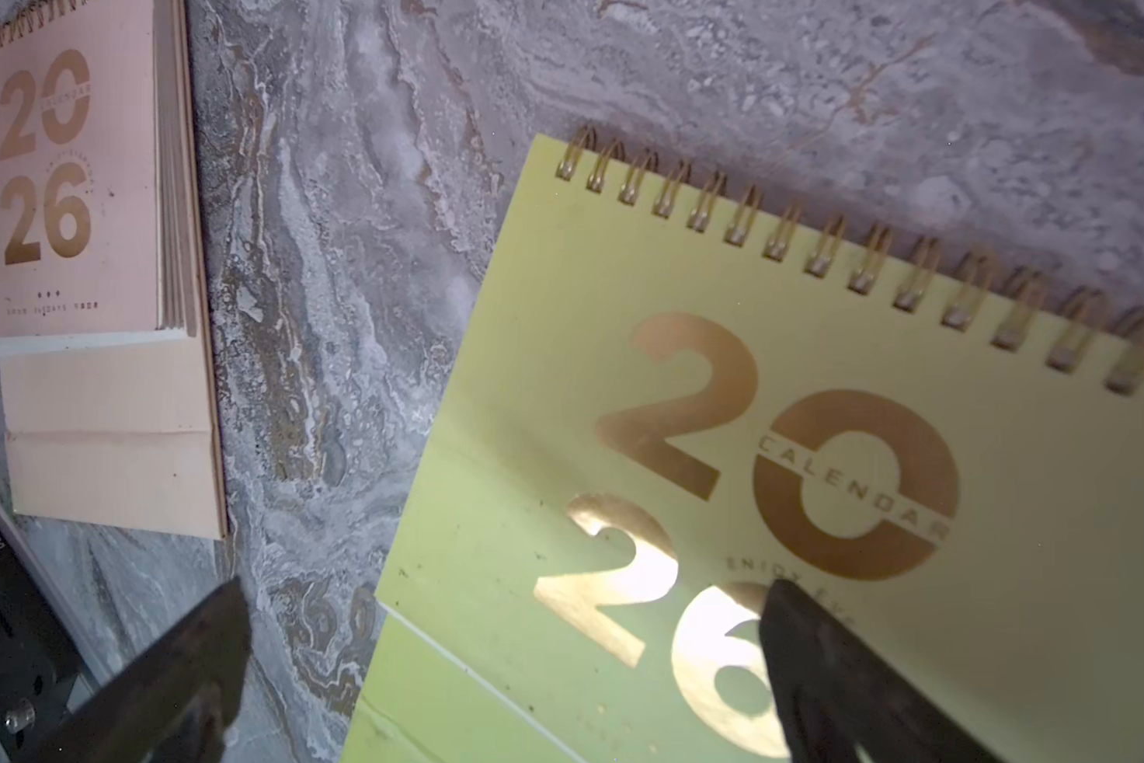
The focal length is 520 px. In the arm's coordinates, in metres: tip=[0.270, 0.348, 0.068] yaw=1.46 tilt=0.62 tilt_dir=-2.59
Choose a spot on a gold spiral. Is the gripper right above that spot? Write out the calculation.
Gold spiral: pixel (1064, 357)
Spot straight below the gripper: (566, 530)
Offset right in the picture ≈ 0.095 m
Offset up in the picture ≈ 0.044 m
Picture right, in the arm's axes = (cos(yaw), sin(yaw)) = (cos(1.46), sin(1.46)) = (0.111, 0.994)
Picture up, in the arm's axes = (-sin(yaw), cos(yaw)) = (-0.994, 0.111)
Move = offset right * picture right + offset up * picture up = 0.095 * (0.111, 0.994) + 0.044 * (-0.994, 0.111) = (-0.033, 0.099) m
Goal = tip + move = (0.270, 0.348) + (-0.033, 0.099) = (0.237, 0.447) m
Distance to move = sqrt((-0.033)^2 + 0.099^2) = 0.104 m
Lined up (within 0.02 m)? 0.104 >= 0.02, so no
